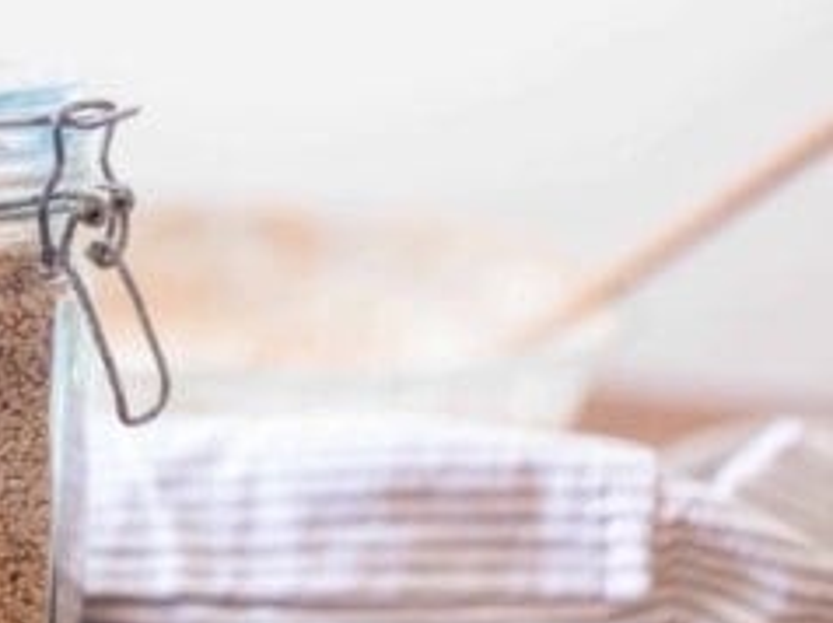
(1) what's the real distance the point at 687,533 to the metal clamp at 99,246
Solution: about 16.4 cm
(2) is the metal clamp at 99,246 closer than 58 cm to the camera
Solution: no
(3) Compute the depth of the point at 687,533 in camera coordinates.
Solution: about 84.5 cm
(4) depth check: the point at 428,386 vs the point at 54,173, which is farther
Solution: the point at 428,386
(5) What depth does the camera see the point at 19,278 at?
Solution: about 77.9 cm
